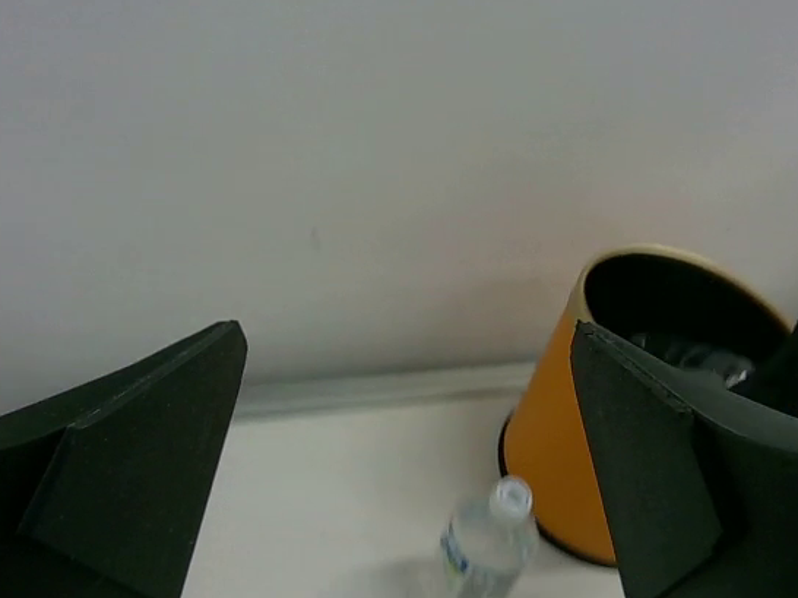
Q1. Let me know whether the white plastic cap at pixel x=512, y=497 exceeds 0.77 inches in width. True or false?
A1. true

